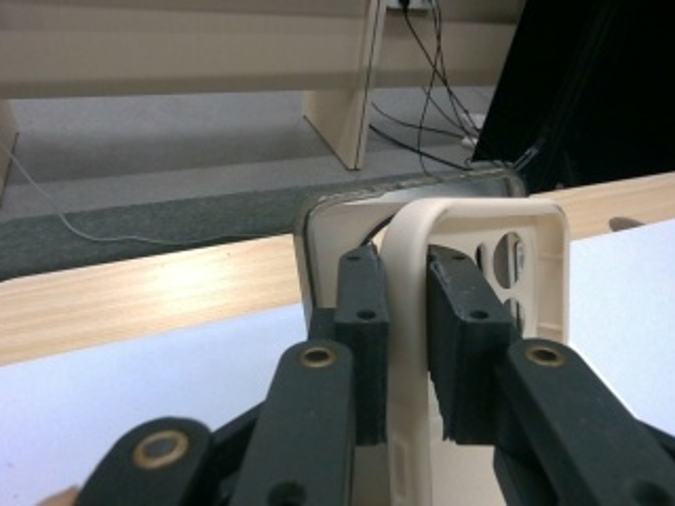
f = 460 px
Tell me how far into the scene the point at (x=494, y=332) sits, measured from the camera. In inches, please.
approx. 2.9 inches
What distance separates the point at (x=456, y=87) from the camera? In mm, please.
approx. 1805 millimeters
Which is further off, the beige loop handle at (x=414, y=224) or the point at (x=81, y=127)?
the point at (x=81, y=127)
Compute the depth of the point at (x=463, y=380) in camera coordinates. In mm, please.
approx. 77 millimeters
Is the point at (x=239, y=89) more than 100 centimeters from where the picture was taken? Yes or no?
yes
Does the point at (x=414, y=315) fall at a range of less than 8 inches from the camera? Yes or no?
yes
